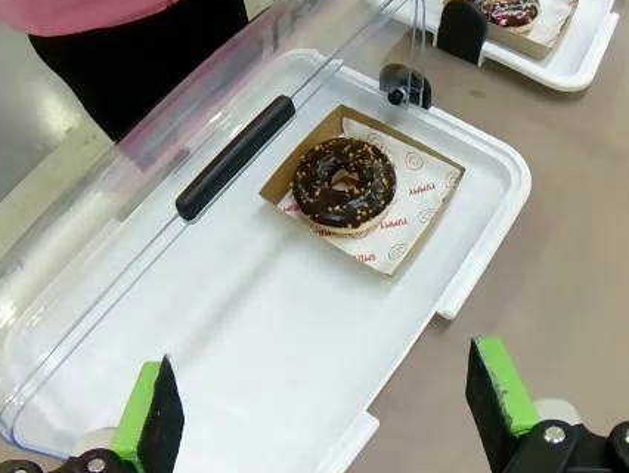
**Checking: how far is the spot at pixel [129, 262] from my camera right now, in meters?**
0.279 meters.

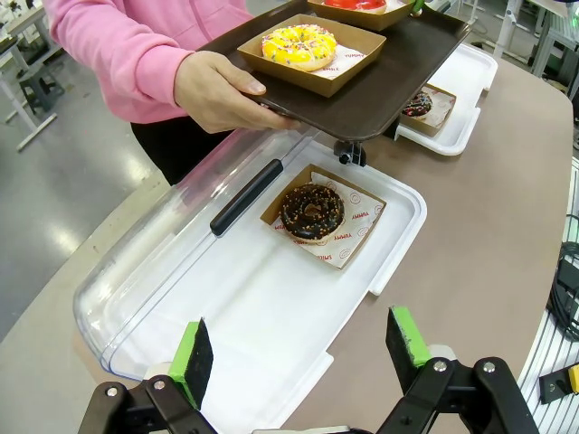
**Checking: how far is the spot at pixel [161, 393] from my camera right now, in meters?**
0.087 meters.

